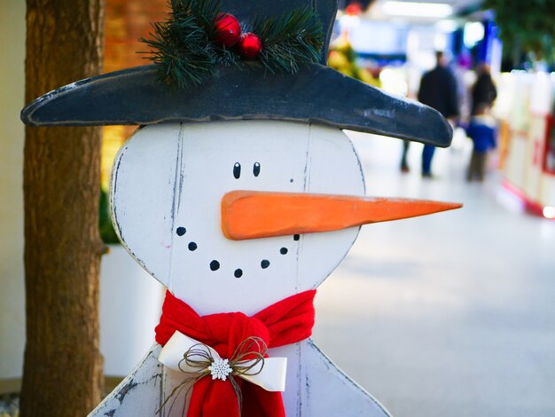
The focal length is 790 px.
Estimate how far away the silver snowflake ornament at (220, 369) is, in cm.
132.6
